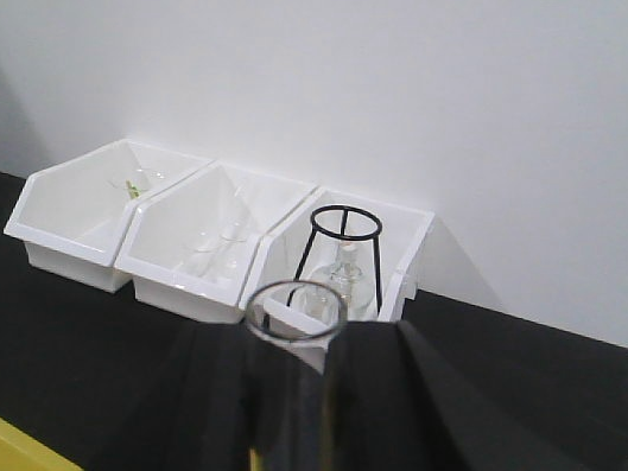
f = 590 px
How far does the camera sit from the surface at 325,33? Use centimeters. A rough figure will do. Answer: About 71 centimeters
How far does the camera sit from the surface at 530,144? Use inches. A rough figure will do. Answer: About 27 inches
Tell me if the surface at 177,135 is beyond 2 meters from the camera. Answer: No
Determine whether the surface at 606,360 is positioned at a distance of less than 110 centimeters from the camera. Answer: Yes
